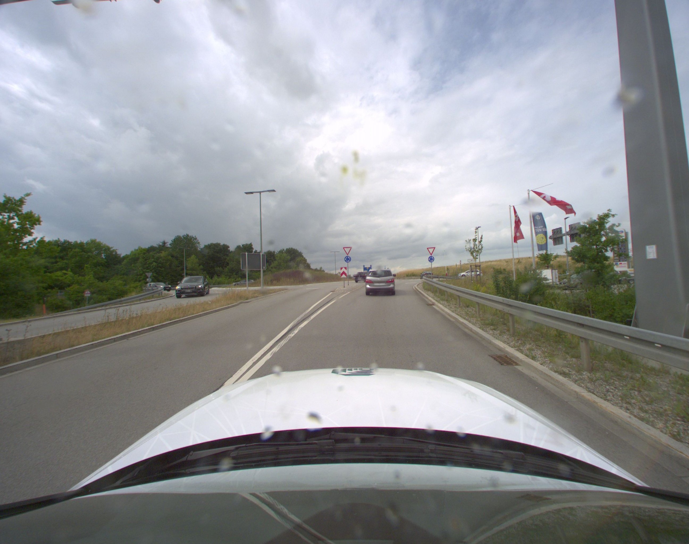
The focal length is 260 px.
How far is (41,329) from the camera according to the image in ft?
26.6

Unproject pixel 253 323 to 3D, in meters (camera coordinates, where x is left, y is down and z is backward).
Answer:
(2.89, 1.58, -7.82)

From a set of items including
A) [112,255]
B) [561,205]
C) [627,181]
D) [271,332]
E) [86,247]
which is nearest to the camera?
[627,181]

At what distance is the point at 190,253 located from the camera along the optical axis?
74.2 m

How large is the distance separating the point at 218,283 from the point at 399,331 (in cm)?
6174

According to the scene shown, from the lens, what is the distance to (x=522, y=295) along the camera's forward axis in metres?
16.8

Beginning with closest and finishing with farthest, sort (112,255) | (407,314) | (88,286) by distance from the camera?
1. (407,314)
2. (88,286)
3. (112,255)

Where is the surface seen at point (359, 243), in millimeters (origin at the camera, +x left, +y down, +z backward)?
(-868, -2273, -22175)

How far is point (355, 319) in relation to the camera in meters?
8.19

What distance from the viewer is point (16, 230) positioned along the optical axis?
2055 centimetres

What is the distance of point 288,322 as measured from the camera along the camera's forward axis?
7779mm

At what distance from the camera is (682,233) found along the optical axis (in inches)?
150

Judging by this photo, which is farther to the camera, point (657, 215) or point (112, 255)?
point (112, 255)

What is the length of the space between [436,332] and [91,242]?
89885 mm

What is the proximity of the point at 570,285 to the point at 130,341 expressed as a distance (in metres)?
19.8

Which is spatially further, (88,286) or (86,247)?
(86,247)

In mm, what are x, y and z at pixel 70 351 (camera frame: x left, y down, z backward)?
(5220, 1504, -4835)

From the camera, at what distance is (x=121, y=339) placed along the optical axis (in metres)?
5.88

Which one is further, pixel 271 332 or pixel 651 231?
pixel 271 332

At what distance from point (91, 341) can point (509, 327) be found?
30.1 feet

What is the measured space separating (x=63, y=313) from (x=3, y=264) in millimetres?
13629

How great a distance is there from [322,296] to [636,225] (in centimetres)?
1356

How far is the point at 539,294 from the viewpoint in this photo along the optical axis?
16.4m
